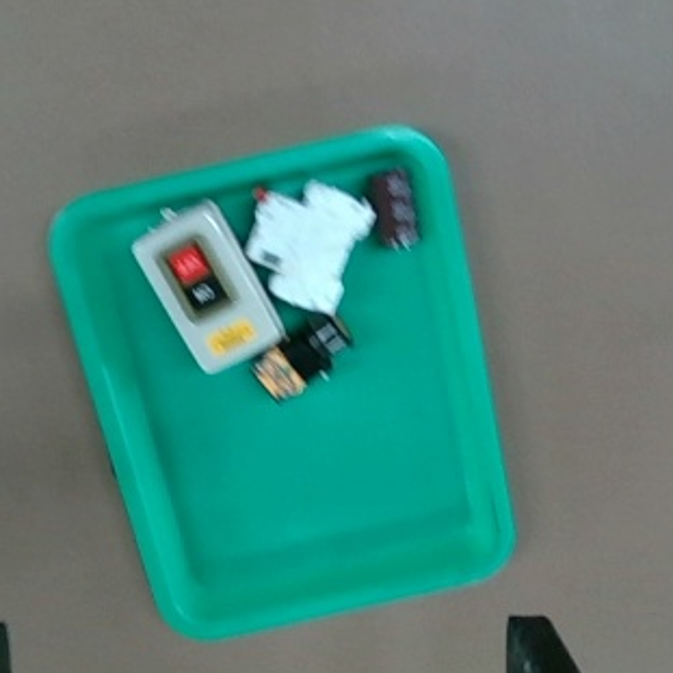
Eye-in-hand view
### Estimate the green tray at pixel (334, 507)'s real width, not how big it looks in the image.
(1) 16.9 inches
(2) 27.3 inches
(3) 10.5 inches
(3) 10.5 inches

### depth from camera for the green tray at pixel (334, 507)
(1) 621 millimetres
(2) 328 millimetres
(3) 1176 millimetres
(1) 621 millimetres

